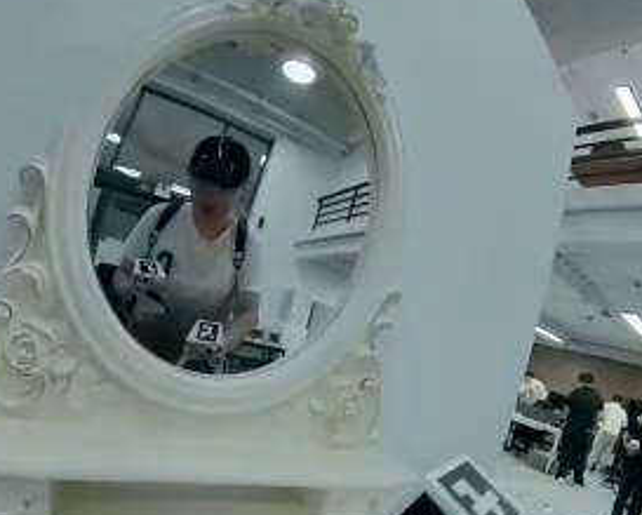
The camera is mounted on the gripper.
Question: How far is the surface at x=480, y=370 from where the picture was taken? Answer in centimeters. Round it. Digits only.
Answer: 80

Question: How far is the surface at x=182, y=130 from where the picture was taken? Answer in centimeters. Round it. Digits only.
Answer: 57

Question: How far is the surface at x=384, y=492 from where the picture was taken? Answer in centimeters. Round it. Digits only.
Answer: 50

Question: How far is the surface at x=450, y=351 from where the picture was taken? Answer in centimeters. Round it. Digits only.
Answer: 74

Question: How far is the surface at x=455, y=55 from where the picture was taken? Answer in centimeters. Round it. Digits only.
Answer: 79

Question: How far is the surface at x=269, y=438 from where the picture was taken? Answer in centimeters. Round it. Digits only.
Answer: 54

